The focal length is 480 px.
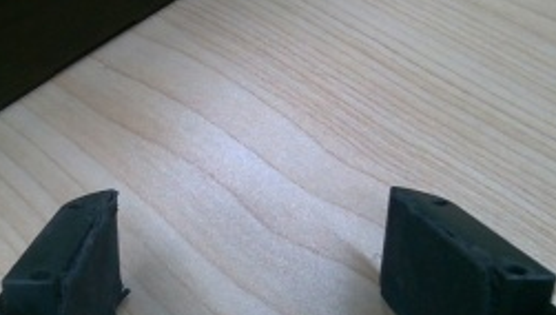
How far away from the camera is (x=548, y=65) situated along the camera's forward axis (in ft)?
0.509

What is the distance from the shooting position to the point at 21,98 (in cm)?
12.7

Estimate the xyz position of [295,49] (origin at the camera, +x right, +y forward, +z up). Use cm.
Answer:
(0.5, 14.8, 3.2)

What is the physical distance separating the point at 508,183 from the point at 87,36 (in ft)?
0.390

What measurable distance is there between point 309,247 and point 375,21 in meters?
0.082

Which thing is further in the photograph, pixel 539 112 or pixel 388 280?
pixel 539 112

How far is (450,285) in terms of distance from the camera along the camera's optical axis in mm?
74

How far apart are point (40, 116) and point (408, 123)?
100mm

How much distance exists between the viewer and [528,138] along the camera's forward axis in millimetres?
138

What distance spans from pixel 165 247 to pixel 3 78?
0.203 feet

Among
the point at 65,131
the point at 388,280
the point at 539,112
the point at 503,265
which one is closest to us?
the point at 503,265

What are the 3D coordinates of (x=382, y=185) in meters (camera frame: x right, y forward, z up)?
(0.025, 0.124, -0.007)

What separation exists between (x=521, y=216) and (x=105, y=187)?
0.101m

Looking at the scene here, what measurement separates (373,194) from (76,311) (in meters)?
0.080

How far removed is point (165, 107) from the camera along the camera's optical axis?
0.131 m

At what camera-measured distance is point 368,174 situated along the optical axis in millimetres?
126

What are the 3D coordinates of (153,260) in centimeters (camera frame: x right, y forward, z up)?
(-2.8, 10.6, -2.3)

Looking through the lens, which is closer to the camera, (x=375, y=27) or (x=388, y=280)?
(x=388, y=280)

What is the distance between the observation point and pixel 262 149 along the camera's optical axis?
0.126 meters

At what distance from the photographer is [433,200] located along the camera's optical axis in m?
0.088

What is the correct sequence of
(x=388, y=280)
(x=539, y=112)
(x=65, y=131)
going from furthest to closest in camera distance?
1. (x=539, y=112)
2. (x=65, y=131)
3. (x=388, y=280)

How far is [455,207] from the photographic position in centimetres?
8.7

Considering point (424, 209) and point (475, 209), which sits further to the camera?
point (475, 209)
